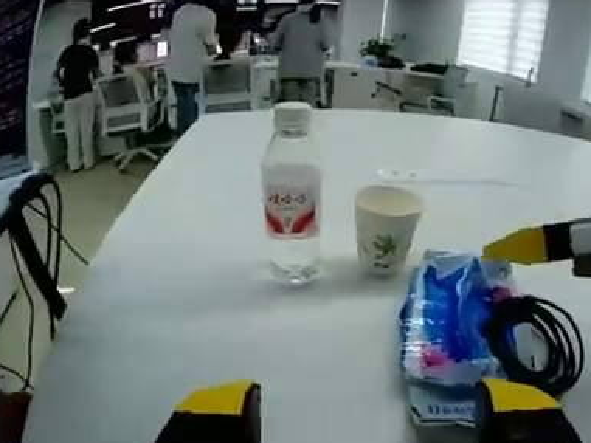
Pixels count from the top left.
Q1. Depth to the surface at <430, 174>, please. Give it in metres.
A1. 0.592

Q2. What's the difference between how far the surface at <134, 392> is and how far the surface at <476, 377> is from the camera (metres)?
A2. 0.039

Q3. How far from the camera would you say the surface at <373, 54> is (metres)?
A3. 3.482

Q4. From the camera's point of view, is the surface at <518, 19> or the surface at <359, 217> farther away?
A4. surface at <518, 19>

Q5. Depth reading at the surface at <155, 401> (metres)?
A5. 0.224

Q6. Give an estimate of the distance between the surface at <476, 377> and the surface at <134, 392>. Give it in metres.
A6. 0.277

